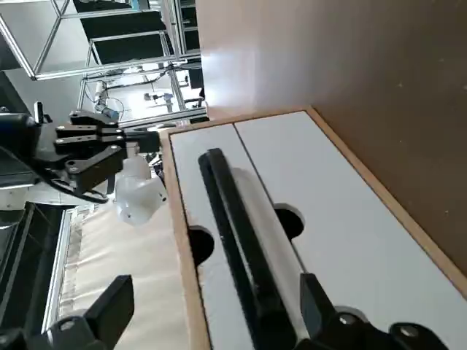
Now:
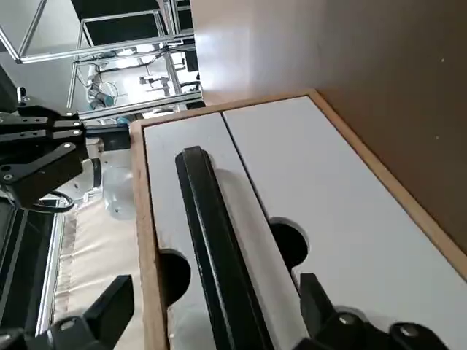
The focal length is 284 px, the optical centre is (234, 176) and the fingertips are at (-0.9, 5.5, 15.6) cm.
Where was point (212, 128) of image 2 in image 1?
[226, 136]
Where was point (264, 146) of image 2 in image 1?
[269, 151]
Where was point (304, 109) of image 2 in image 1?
[301, 122]
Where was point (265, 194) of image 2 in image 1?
[271, 187]
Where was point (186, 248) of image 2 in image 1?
[210, 225]
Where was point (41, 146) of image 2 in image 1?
[94, 148]
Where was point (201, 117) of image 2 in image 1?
[215, 127]
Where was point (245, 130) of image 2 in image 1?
[253, 138]
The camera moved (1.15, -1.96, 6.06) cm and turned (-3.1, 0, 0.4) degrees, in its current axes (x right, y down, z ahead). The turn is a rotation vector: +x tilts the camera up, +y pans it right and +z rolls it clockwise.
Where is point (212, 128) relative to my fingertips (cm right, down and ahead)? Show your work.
In image 1: (226, 136)
Lens distortion: small
Without the rotation = (226, 136) rotated by (3.1, 0, -0.4) degrees = (226, 120)
Shift in x = 226 - 212 = 14 px
Pixels from centre = 226 - 234 = -8 px
Depth = (focal length * move right - pixels from centre * move ahead) / shift = (284 * 1.15 - (-8) * 6.06) / 14 = (326.6 - (-48.48)) / 14 = 375.08 / 14 = 26.8 cm
Right of the camera = (x - centre x) * depth / focal length = (212 - 234) * 26.8 / 284 = -2.1 cm
Down from the camera = (y - centre y) * depth / focal length = (128 - 176) * 26.8 / 284 = -4.5 cm
From the fingertips = (right, down, depth) - fingertips = (-2.1, -4.5, 26.8) - (-0.9, 5.5, 15.6) = (-1.2, -10.0, 11.2) cm
Between the fingers? no
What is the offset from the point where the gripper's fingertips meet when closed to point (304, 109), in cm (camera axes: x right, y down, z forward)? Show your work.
In image 1: (301, 122)
Lens distortion: small
Without the rotation = (301, 122) rotated by (3.1, 0, -0.4) degrees = (301, 105)
Shift in y = 105 - 109 = -4 px, too small to triangulate
Depth by eye ≈ 29.7 cm
Right of the camera = (x - centre x) * depth / focal length = (304 - 234) * 29.7 / 284 = 7.3 cm
Down from the camera = (y - centre y) * depth / focal length = (109 - 176) * 29.7 / 284 = -7.0 cm
From the fingertips = (right, down, depth) - fingertips = (7.3, -7.0, 29.7) - (-0.9, 5.5, 15.6) = (8.2, -12.5, 14.1) cm
Between the fingers? no
